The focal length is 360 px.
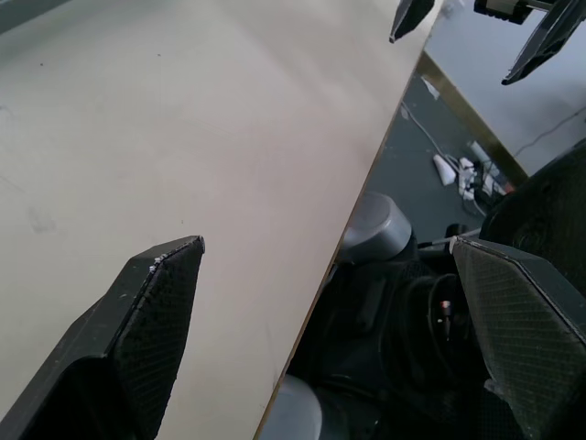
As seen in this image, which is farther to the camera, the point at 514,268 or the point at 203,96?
the point at 203,96

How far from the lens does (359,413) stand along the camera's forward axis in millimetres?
284

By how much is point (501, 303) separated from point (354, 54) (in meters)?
0.285

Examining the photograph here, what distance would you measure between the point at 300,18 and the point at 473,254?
262mm

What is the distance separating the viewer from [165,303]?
74 millimetres

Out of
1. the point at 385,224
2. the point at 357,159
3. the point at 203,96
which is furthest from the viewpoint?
the point at 385,224

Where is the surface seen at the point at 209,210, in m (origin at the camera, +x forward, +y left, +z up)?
(0.171, 0.040, 0.004)

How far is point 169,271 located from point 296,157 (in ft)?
0.499

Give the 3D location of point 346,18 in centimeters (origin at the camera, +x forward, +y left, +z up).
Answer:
(33.2, -5.0, 18.7)

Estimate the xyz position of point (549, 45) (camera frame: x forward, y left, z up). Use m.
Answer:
(0.187, -0.136, 0.092)

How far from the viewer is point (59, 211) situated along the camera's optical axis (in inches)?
5.36

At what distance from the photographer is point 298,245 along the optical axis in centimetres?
19.3

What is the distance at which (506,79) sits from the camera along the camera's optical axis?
0.661 feet

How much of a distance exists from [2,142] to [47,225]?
0.037 metres

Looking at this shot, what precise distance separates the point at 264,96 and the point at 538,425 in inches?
8.12

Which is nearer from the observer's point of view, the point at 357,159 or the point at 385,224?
the point at 357,159

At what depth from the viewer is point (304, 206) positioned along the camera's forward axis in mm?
206

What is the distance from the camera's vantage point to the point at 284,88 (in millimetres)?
238

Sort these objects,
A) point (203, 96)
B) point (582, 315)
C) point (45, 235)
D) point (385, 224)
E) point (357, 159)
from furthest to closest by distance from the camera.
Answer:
point (385, 224)
point (357, 159)
point (203, 96)
point (45, 235)
point (582, 315)

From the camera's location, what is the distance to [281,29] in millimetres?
265

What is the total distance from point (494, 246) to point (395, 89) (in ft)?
0.897

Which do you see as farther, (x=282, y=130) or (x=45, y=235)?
(x=282, y=130)

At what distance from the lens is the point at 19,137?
0.455 ft
